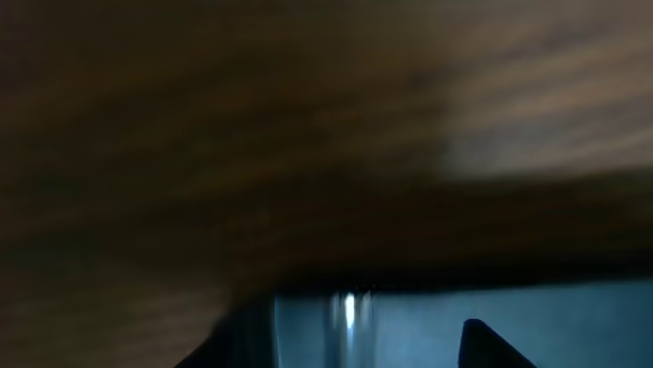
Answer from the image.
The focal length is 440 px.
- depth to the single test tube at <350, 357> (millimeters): 151
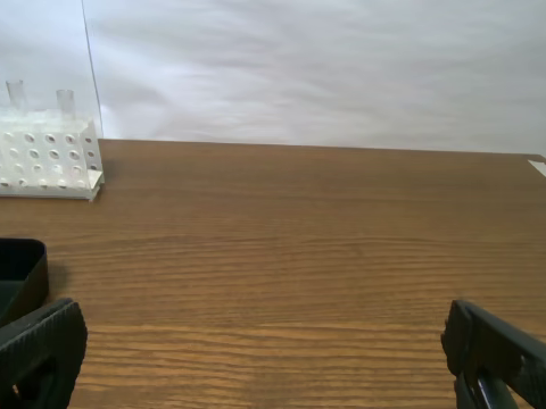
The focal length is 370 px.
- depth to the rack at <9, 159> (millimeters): 417
